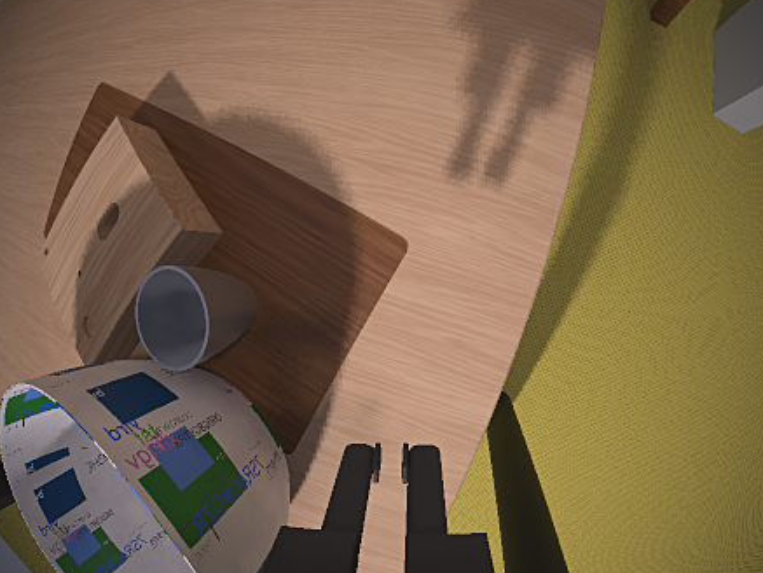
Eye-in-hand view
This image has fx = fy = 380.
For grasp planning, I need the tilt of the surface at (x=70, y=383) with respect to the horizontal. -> 89 degrees
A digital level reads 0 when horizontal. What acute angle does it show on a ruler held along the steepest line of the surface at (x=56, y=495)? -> 87 degrees
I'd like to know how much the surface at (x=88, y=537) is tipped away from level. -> 86 degrees
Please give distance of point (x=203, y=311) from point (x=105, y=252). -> 10.6 centimetres
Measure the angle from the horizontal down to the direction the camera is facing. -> 78 degrees
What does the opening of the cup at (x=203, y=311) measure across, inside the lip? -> 6.4 centimetres
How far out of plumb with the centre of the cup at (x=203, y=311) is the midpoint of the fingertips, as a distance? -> 16.1 centimetres
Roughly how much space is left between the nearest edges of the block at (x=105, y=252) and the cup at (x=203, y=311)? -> 2.0 centimetres
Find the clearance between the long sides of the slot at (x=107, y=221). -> 2.0 centimetres
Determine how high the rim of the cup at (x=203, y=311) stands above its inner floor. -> 7.6 centimetres
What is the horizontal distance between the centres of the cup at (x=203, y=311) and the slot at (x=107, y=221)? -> 12.7 centimetres
